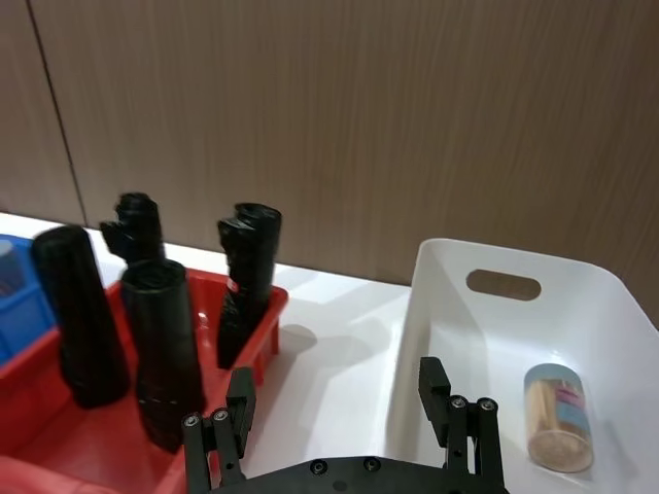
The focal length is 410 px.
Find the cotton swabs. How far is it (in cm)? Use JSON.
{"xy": [556, 417], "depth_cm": 32.4}
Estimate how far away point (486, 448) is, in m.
0.122
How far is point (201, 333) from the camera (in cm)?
45.6
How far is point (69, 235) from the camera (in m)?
0.305
